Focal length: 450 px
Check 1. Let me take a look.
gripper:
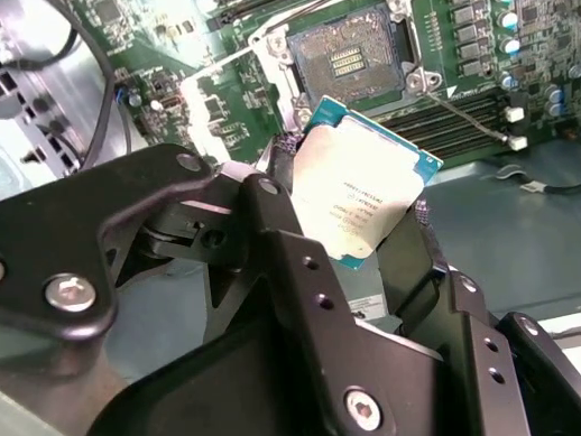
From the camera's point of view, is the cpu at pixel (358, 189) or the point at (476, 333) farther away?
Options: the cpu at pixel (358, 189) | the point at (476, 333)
the cpu at pixel (358, 189)
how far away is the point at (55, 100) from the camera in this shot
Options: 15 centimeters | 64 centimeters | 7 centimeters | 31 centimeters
31 centimeters
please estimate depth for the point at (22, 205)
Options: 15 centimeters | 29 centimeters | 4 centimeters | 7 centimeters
7 centimeters
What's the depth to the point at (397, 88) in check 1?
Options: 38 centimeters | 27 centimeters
27 centimeters
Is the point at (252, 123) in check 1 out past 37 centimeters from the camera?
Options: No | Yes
No
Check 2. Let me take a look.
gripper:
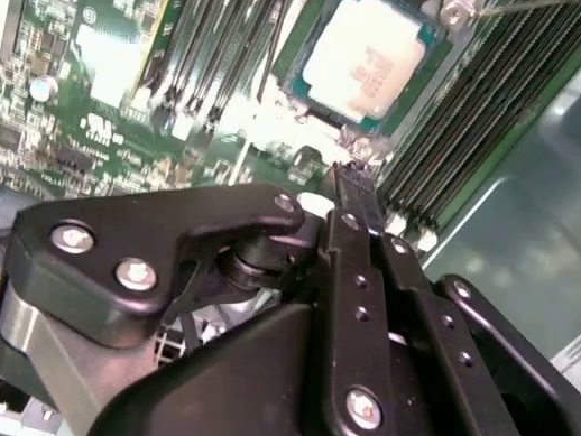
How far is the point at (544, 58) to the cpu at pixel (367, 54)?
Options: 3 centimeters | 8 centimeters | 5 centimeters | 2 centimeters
8 centimeters
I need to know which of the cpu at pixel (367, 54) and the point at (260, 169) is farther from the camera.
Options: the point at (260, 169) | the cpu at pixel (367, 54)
the point at (260, 169)
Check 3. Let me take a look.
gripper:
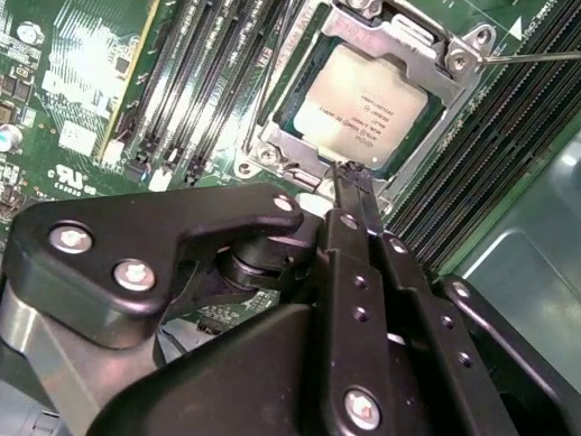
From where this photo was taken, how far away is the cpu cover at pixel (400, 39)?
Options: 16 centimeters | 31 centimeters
16 centimeters
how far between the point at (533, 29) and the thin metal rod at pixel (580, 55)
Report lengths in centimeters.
5 centimeters
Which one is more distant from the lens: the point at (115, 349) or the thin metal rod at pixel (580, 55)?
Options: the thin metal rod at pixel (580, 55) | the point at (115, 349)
the thin metal rod at pixel (580, 55)
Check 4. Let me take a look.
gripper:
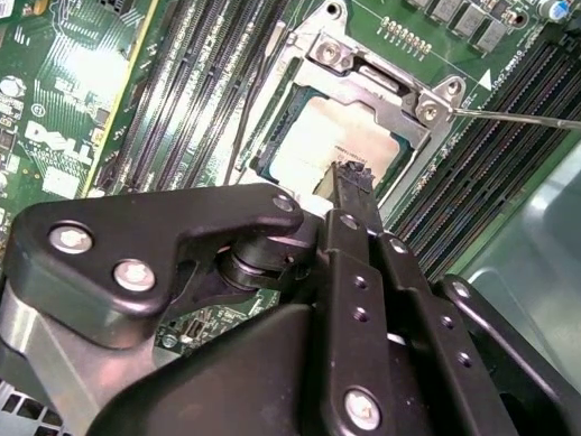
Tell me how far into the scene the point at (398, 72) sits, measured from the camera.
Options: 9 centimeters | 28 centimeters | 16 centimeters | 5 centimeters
16 centimeters
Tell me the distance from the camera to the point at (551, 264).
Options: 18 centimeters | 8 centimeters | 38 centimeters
18 centimeters
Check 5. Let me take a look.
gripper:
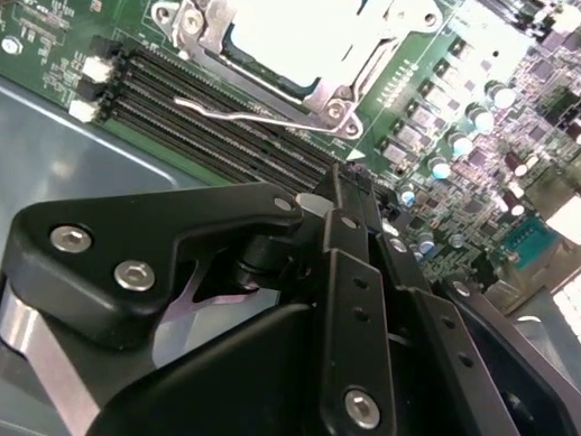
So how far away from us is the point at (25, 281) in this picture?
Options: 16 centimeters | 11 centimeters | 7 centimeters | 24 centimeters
7 centimeters
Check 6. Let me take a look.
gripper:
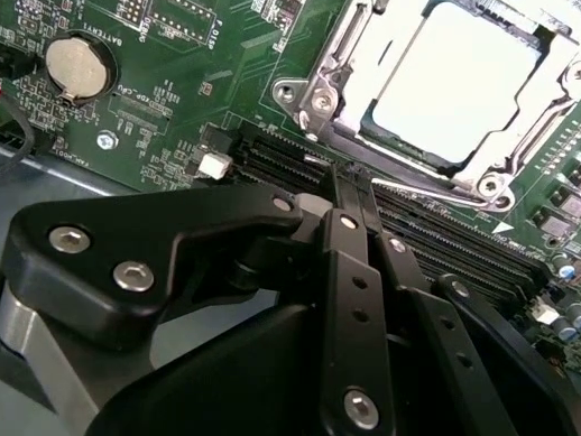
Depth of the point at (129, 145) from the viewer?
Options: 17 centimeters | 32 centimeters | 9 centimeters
17 centimeters
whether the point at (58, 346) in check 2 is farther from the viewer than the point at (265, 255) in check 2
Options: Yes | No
No
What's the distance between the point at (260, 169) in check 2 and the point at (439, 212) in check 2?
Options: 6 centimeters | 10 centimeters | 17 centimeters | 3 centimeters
10 centimeters
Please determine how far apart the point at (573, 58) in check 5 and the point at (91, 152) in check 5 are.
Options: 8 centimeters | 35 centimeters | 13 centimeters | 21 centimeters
21 centimeters
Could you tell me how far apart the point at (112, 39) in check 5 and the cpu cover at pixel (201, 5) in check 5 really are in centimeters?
4 centimeters
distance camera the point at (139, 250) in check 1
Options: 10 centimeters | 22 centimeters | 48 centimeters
10 centimeters
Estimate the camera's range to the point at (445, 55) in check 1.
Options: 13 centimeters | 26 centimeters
26 centimeters
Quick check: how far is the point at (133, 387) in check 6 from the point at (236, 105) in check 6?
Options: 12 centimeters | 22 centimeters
12 centimeters
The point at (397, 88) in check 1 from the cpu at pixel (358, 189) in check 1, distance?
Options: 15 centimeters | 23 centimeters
15 centimeters
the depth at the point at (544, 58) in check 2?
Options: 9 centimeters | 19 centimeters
19 centimeters
